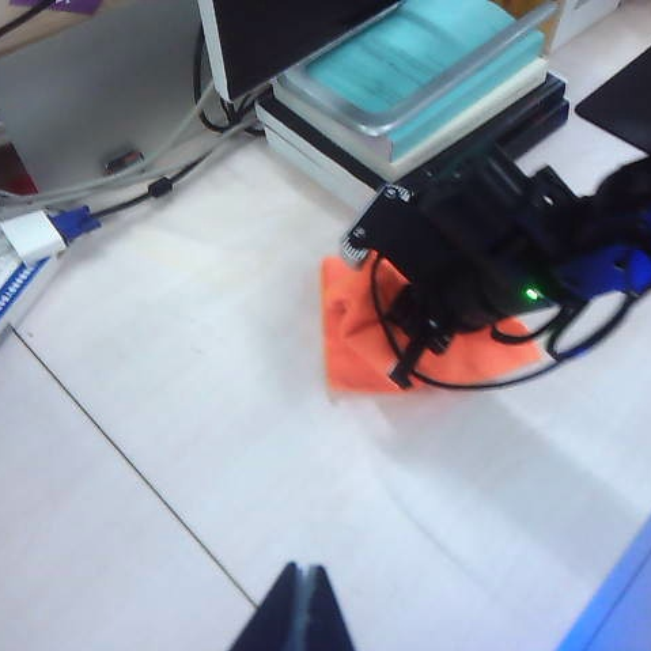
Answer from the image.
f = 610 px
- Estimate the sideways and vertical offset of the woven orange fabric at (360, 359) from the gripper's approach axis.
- Aligning the claw with the woven orange fabric at (360, 359) in the gripper frame takes 2 mm to the right and 191 mm down.
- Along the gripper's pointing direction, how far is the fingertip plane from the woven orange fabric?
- The woven orange fabric lies ahead of the gripper tips, along the gripper axis, by 369 mm.
